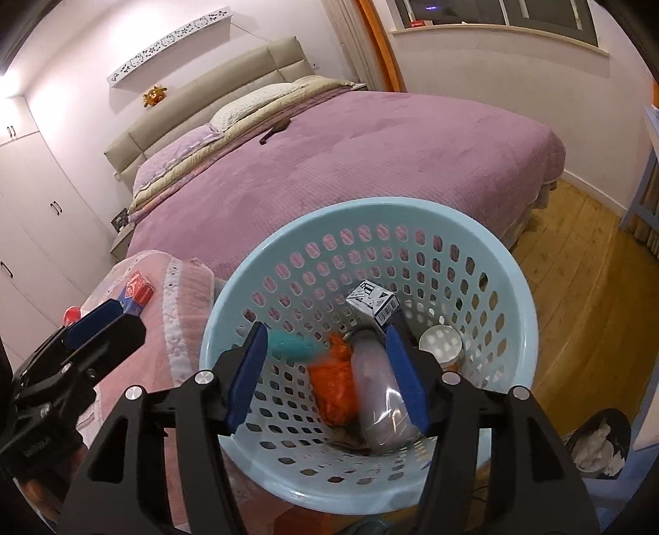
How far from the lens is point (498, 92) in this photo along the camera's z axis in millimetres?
1014

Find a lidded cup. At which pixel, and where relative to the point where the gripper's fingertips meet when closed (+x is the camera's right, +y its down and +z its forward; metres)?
(440,344), offset (0.129, 0.052, 0.137)

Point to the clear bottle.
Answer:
[379,395]

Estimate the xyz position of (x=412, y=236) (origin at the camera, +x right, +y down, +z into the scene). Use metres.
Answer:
(0.084, -0.032, 0.246)

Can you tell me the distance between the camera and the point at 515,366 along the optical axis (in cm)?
11.2

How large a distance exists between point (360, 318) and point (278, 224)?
36.7cm

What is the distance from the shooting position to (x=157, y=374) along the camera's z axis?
0.583 ft

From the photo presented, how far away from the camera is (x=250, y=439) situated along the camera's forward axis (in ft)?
0.487

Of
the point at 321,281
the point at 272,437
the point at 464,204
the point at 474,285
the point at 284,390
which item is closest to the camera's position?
the point at 272,437

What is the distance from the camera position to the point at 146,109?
4.521 feet

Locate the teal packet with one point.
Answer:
[294,347]

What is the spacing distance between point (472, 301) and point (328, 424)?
224mm

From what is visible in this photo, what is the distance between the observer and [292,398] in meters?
0.265

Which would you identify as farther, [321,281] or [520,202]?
[520,202]

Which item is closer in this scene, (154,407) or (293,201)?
(154,407)

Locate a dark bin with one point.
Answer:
[597, 448]

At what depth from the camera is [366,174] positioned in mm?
610

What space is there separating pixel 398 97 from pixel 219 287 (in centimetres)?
121.5

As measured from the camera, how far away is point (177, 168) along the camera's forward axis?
1.258m

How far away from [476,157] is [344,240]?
0.497 metres

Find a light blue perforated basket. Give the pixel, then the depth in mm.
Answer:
(370,206), 242 mm

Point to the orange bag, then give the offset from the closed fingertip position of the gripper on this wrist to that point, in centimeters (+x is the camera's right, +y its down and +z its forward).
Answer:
(334, 382), offset (0.5, 10.8, 16.6)

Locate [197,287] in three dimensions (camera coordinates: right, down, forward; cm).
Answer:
(-15.7, 2.3, 27.5)
